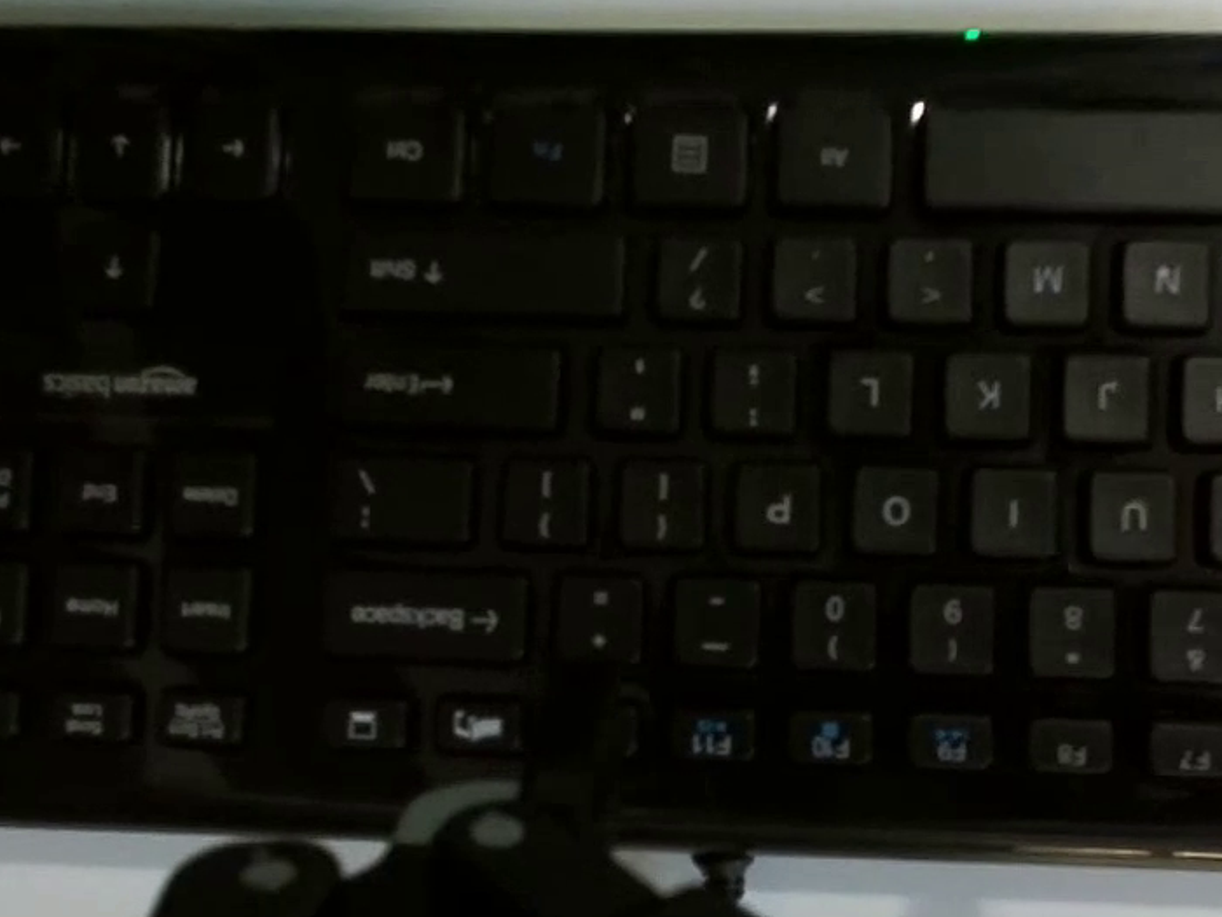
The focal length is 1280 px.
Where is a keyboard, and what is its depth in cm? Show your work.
Location: (243, 397)
Edges: (702, 843), (707, 38)
Apparent size = √((707 - 702)² + (843 - 38)²) = 805 px
True size ≈ 13.5 cm
Distance from the camera = focal length × true size / apparent size = 1280 × 13.5 / 805 = 21.5 cm
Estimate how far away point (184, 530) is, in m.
0.21
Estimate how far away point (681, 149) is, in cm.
21.2
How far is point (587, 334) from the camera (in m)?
0.21
